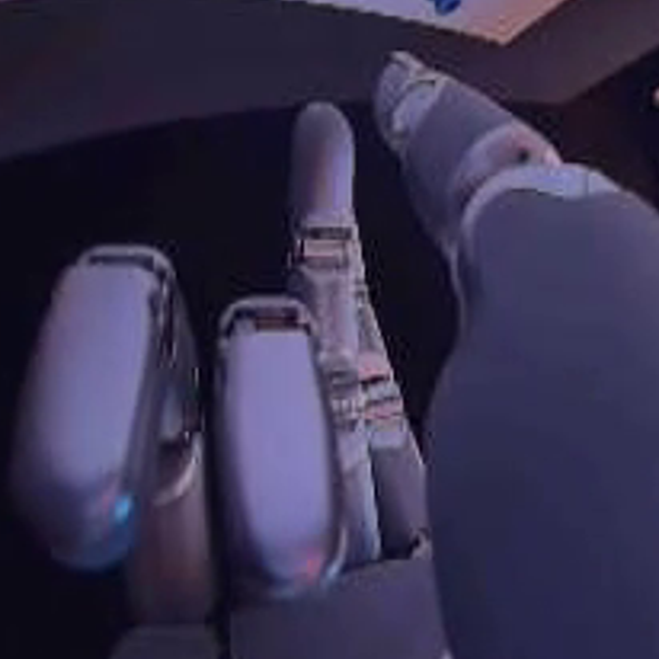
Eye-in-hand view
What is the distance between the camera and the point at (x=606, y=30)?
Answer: Its depth is about 38.1 cm.
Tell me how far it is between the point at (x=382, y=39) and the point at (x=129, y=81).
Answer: Just about 16.5 cm.
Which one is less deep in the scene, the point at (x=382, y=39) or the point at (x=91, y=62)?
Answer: The point at (x=91, y=62).
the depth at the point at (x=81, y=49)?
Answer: 16.8 cm, roughly.
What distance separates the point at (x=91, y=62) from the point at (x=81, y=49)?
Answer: It's about 1.0 cm.
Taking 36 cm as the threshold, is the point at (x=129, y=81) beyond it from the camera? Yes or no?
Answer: No
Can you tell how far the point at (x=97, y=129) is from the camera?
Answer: I'd estimate 22.7 cm.
